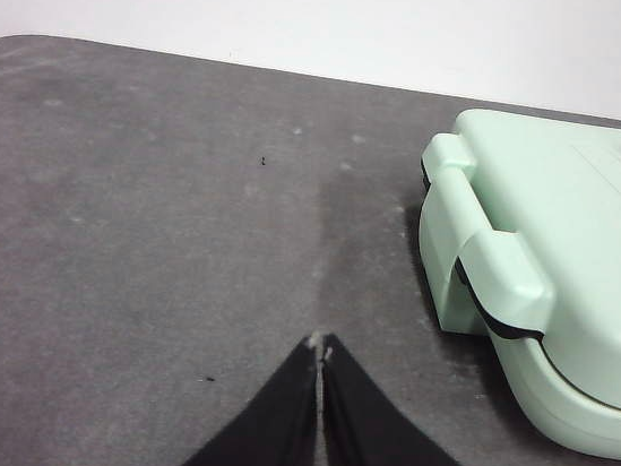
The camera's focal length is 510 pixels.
more distant of pixel x=403, y=79 / pixel x=291, y=161	Pixel x=403, y=79
more distant of pixel x=439, y=442 / pixel x=595, y=39	Pixel x=595, y=39
more distant of pixel x=569, y=365 / pixel x=531, y=459	Pixel x=531, y=459
true distance pixel x=531, y=459 to pixel x=403, y=79	0.554 meters
distance camera to pixel x=279, y=423	0.082 meters
dist pixel x=569, y=365 to pixel x=279, y=423	0.164 meters
